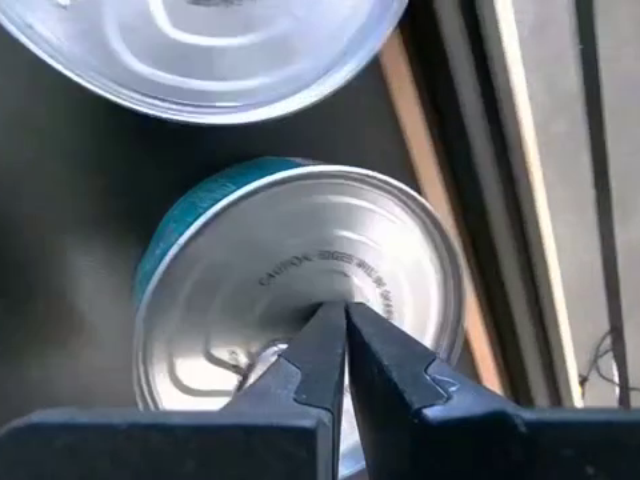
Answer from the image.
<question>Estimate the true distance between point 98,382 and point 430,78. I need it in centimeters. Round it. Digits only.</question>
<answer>13</answer>
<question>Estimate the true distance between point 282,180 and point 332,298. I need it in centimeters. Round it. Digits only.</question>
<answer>3</answer>
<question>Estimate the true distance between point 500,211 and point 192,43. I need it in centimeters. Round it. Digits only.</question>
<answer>11</answer>
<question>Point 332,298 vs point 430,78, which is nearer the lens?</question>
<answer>point 332,298</answer>
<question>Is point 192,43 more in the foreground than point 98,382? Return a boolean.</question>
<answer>True</answer>
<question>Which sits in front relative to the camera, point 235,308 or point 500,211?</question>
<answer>point 235,308</answer>
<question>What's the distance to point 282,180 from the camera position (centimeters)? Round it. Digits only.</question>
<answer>10</answer>
